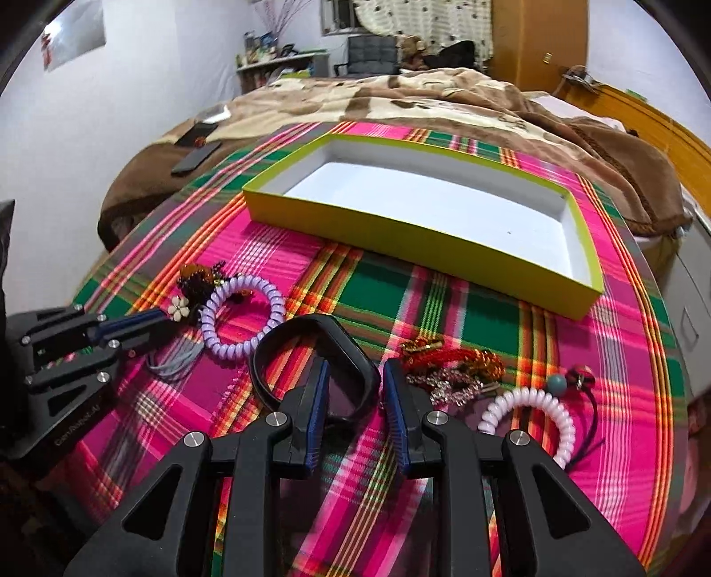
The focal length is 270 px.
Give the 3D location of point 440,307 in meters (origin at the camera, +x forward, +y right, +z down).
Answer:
(0.159, 0.052, 0.006)

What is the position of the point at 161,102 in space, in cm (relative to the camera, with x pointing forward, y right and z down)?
(106.1, -122.2, -123.8)

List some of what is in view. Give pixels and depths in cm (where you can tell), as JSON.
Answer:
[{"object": "black bracelet", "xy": [267, 382]}, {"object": "white spiral tie", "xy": [565, 422]}, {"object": "empty yellow box", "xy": [400, 235], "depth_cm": 16.8}]

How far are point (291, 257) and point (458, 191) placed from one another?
0.174 m

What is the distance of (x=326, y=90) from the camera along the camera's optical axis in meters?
0.856

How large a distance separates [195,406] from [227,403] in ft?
0.068

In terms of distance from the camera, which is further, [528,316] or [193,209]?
[193,209]

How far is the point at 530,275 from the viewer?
0.146 meters

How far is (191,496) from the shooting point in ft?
0.135

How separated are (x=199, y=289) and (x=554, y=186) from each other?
333mm

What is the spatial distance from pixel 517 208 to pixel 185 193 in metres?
0.380

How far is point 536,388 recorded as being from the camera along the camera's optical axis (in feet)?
0.397

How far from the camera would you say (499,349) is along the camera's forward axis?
0.138 meters

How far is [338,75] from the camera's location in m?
1.786

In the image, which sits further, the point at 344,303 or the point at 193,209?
the point at 193,209

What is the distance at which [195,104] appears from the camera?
134.4 centimetres

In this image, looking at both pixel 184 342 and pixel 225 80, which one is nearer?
pixel 184 342

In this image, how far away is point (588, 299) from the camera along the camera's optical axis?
0.418 ft
